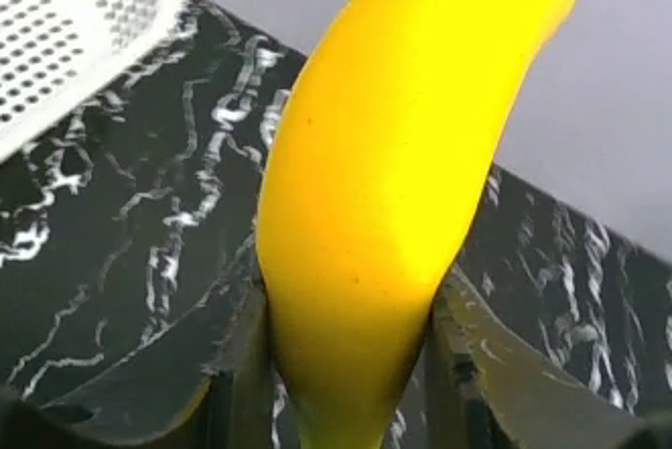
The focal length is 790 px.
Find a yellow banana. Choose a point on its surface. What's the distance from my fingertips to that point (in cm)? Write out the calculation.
Where the fingertips would meet: at (356, 281), depth ~ 14.9 cm
Yellow banana: at (407, 90), depth ~ 10.6 cm
Forward = object depth - fingertip depth = 10.6 - 14.9 = -4.3 cm
Right of the fingertips ~ 0.7 cm
Down from the fingertips ~ -3.1 cm
Straight-line distance = sqrt(forward**2 + right**2 + down**2) = sqrt((-4.3)**2 + 0.7**2 + (-3.1)**2) = 5.3 cm
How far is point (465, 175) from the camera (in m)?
0.113
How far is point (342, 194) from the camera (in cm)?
10.6
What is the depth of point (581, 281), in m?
0.758
